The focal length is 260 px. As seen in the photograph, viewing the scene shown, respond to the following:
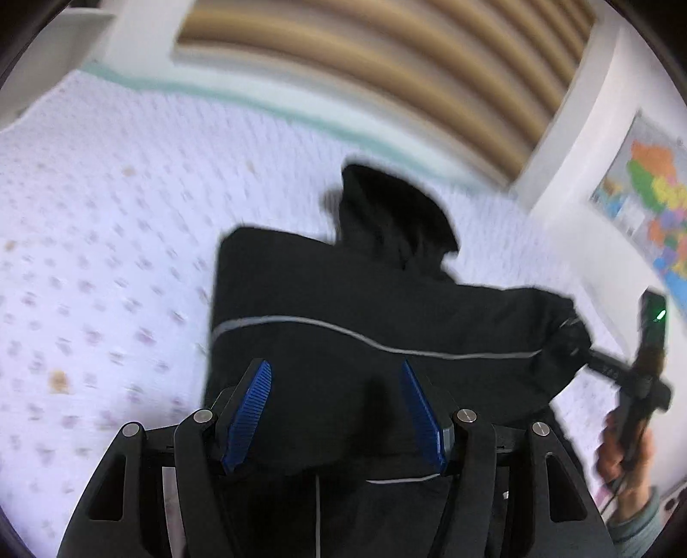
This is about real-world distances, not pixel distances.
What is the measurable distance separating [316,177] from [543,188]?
1021 millimetres

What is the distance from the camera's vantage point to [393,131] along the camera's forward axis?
0.788m

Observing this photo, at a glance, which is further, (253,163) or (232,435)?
(253,163)

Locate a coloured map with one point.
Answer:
[653, 193]

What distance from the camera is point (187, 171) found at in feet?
1.169

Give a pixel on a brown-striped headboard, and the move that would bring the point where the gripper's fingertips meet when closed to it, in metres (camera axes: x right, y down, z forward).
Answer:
(387, 65), offset (0.150, -0.743, 0.473)

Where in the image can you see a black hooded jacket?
(344, 292)

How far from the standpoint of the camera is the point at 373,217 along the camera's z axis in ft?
1.362

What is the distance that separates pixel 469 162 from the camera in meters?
0.893

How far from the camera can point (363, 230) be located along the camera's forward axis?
16.03 inches

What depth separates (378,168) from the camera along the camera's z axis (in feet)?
1.416

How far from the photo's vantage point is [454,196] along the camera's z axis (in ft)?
2.654

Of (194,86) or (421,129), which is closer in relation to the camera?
(194,86)

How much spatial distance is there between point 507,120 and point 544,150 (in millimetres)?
274

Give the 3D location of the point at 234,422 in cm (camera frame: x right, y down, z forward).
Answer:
(-3.4, 4.2, 7.4)

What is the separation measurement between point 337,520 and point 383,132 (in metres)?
0.973

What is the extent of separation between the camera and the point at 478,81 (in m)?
0.632

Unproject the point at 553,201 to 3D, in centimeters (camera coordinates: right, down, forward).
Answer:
(98.7, -41.3, 88.5)

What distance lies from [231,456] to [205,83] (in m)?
0.911

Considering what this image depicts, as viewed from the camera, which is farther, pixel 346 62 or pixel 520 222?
pixel 520 222
